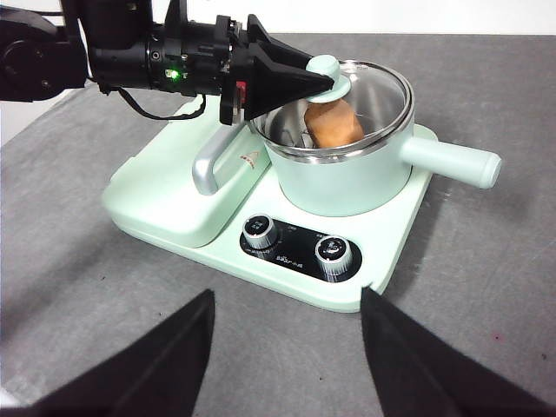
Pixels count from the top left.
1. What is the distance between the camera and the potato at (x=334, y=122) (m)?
0.384
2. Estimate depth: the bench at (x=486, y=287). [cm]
37.9
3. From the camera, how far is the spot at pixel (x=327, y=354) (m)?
0.372
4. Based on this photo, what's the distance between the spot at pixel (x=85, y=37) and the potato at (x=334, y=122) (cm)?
22.3
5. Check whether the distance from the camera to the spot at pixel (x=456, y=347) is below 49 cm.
yes
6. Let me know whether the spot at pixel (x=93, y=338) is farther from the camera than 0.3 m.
yes
